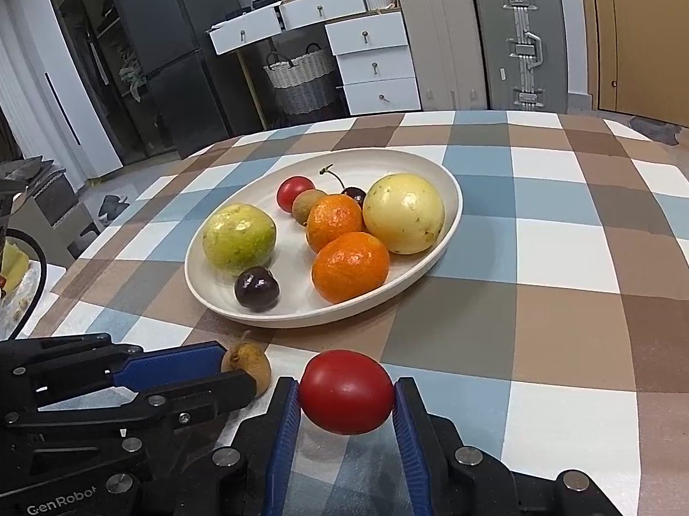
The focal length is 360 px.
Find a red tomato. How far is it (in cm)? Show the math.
Pixel: (345, 391)
Edges: (334, 432), (360, 353)
Size in the image = sqrt((360 - 334)**2 + (432 - 353)**2) = 83 px
Real size ~ 2.8 cm
Depth = focal length * real size / size in the image = 360 * 2.8 / 83 = 12.1 cm
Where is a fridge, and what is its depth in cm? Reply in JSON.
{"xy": [208, 108], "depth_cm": 179.9}
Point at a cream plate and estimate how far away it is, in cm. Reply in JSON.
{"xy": [290, 245], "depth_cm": 23.6}
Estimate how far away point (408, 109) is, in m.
1.561
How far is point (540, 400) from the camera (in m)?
0.123
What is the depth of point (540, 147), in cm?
26.0
